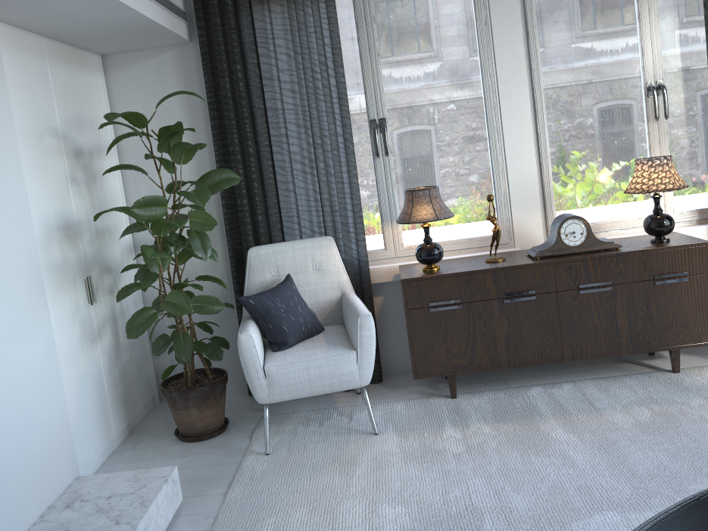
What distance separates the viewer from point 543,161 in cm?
346

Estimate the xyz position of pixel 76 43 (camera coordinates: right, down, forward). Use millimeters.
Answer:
(-1301, -1038, 3088)

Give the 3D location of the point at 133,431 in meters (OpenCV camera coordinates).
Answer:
(-1.09, 0.82, 3.37)

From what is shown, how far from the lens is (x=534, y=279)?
307cm

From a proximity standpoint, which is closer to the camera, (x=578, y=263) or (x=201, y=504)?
(x=201, y=504)

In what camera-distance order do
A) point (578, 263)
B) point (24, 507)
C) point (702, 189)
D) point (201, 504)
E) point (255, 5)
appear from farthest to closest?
point (702, 189), point (255, 5), point (578, 263), point (201, 504), point (24, 507)

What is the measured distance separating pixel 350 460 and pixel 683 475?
120cm

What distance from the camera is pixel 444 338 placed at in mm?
3136

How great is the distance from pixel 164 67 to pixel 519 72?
1841 millimetres

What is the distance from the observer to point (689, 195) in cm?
349

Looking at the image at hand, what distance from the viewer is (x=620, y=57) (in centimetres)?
338

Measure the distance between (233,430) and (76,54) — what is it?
195 centimetres

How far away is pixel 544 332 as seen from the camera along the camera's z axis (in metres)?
3.11

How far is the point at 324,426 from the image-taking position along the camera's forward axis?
10.1 feet

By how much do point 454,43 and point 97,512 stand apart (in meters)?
2.64

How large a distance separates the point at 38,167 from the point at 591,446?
7.99 ft

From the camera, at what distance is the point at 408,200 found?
3.12 meters

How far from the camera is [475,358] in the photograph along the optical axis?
10.3 ft

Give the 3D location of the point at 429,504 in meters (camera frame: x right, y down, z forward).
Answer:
(0.26, 0.80, 2.32)

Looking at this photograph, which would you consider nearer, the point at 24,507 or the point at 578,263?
the point at 24,507

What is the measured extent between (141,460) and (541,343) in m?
1.88

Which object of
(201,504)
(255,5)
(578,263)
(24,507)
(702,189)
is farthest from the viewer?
(702,189)

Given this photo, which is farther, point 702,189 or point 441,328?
point 702,189
